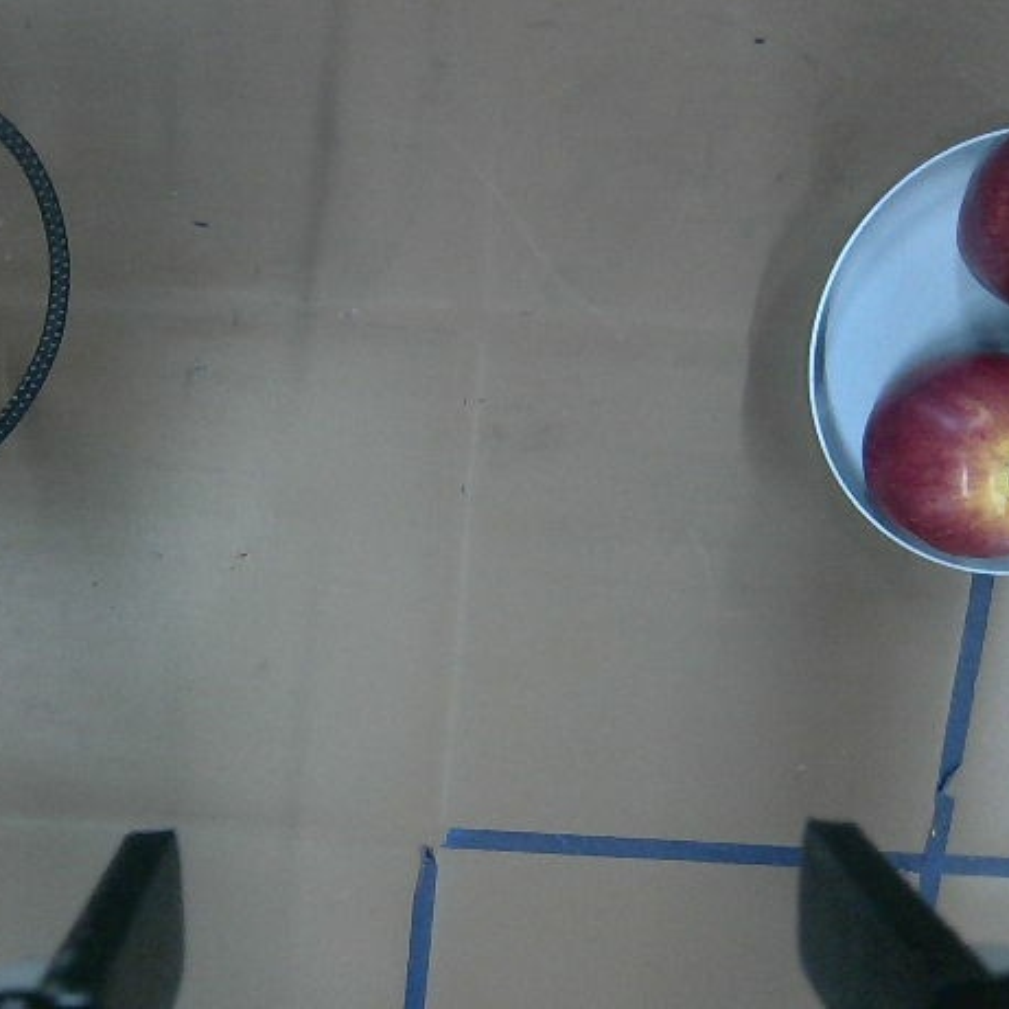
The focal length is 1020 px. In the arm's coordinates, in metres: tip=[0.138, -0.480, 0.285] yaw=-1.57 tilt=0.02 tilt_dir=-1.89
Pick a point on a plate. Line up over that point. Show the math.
Plate: at (902, 303)
Where the gripper would land: (433, 548)
Error right in the picture: about 0.198 m
Error up in the picture: about 0.100 m
Picture right, in the arm's axes = (cos(yaw), sin(yaw)) = (cos(-1.57), sin(-1.57)) = (0.001, -1.000)
Picture up, in the arm's axes = (-sin(yaw), cos(yaw)) = (1.000, 0.001)
Move = error right * picture right + error up * picture up = 0.198 * (0.001, -1.000) + 0.100 * (1.000, 0.001) = (0.100, -0.198) m
Goal = tip + move = (0.138, -0.480) + (0.100, -0.198) = (0.238, -0.678) m
Distance to move = sqrt(0.100^2 + (-0.198)^2) = 0.222 m
Lined up before the move (within 0.02 m)? 0.222 >= 0.02, so no
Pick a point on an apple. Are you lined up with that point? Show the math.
Apple: at (981, 449)
Where the gripper would land: (433, 548)
Error right in the picture: about 0.200 m
Error up in the picture: about 0.043 m
Picture right, in the arm's axes = (cos(yaw), sin(yaw)) = (cos(-1.57), sin(-1.57)) = (0.001, -1.000)
Picture up, in the arm's axes = (-sin(yaw), cos(yaw)) = (1.000, 0.001)
Move = error right * picture right + error up * picture up = 0.200 * (0.001, -1.000) + 0.043 * (1.000, 0.001) = (0.043, -0.200) m
Goal = tip + move = (0.138, -0.480) + (0.043, -0.200) = (0.181, -0.680) m
Distance to move = sqrt(0.043^2 + (-0.200)^2) = 0.205 m
Lined up (within 0.02 m)? 0.205 >= 0.02, so no
